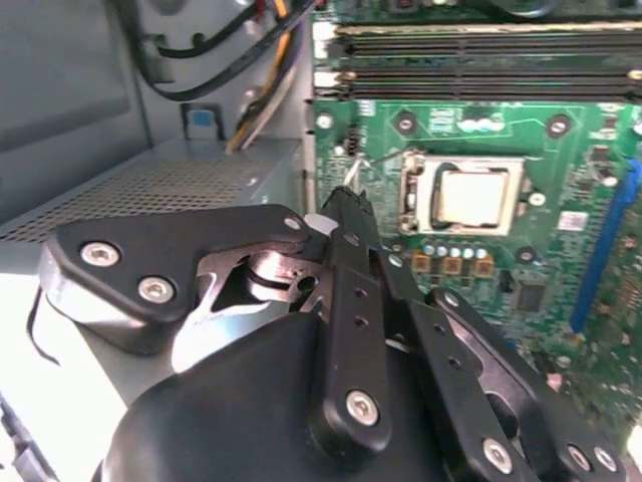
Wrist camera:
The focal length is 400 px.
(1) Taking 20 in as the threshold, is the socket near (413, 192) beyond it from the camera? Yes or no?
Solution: no
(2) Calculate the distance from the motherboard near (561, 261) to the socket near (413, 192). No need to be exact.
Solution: 4 in
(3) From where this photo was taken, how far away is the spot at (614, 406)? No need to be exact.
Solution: 8 in
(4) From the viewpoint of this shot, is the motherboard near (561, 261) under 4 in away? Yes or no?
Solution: no
